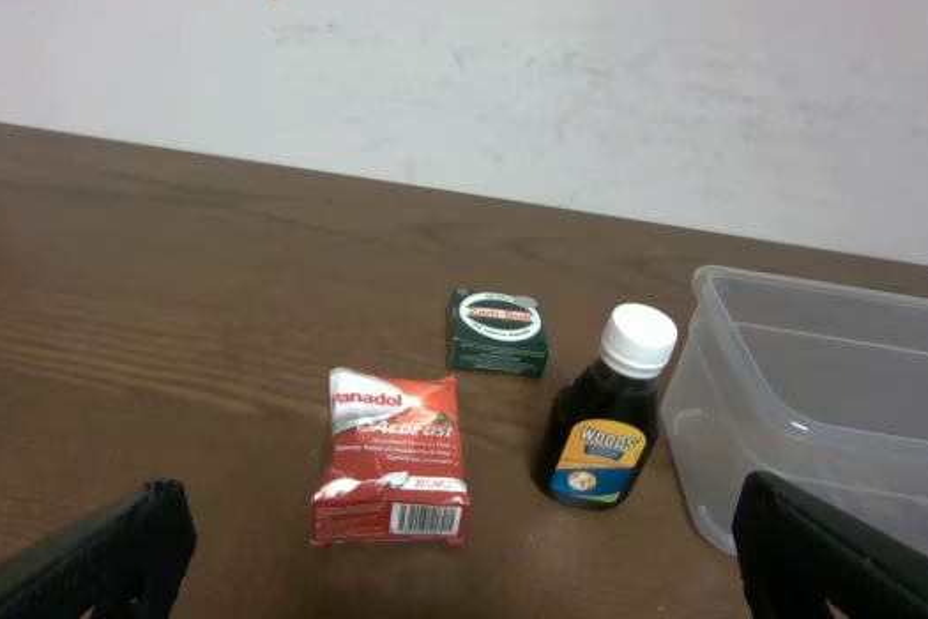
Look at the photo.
If I rotate the picture 270 degrees clockwise, is the gripper above or below the bottle @ (600, 435)? -> below
Sweeping upward from the bottom border of the picture, would the bottle @ (600, 435) be reached before the white cap @ (640, 335)? -> yes
Suppose two copies of the container @ (840, 388) slid sideways at the same speed in opposite directions. Which way, left or right, is the one that exits the photo last going? -> left
Do you agree or disagree: the gripper isn't to the left of the bottle @ (600, 435) in the wrist camera image. -> disagree
A caption banner slides in from one edge of the photo. From which edge, top or bottom, must it come to cover the white cap @ (640, 335) before the bottle @ (600, 435)? -> top
If I push the container @ (840, 388) from its right side, will it move away from the centre or toward the centre of the photo? -> toward the centre
